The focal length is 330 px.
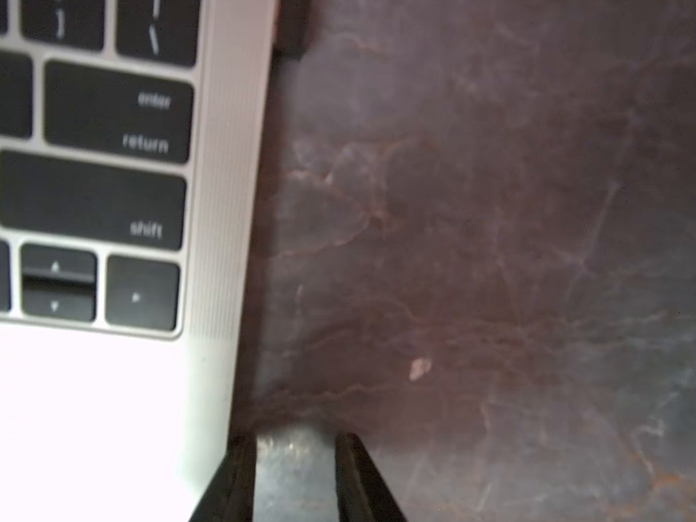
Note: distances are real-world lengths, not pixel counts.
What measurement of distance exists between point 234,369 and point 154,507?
0.141 feet

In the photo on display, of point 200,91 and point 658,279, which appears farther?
point 658,279

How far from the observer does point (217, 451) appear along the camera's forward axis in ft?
0.268

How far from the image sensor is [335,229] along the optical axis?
0.088m

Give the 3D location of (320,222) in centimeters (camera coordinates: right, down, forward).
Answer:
(-0.8, -0.9, 8.7)

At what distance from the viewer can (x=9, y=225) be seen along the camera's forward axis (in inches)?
2.38

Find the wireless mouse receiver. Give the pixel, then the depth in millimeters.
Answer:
[292, 16], 75 millimeters

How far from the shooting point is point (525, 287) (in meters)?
0.104

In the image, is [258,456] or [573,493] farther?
[573,493]

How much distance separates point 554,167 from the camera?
0.326 feet

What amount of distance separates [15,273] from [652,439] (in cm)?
18.5

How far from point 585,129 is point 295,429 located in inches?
4.28

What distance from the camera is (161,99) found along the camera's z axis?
0.210ft

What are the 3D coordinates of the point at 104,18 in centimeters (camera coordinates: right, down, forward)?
(-4.8, -4.5, 5.9)

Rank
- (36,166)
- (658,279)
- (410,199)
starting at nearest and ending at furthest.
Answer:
(36,166) → (410,199) → (658,279)

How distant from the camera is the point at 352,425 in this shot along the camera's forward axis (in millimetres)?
99

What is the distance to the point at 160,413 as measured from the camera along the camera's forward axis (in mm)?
76

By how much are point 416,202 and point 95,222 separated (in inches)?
3.06
